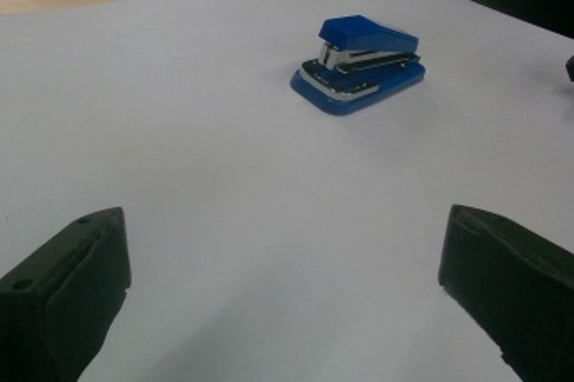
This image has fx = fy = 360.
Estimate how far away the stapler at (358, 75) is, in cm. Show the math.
Real size ≈ 7.5 cm
Endpoints: (336, 114), (386, 27)
Apparent size = √((386 - 336)² + (114 - 27)²) = 100 px
Depth = focal length · real size / apparent size = 360 · 7.5 / 100 = 27.0 cm
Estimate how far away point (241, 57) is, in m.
0.31
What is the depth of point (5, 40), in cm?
27.6
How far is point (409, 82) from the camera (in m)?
0.32
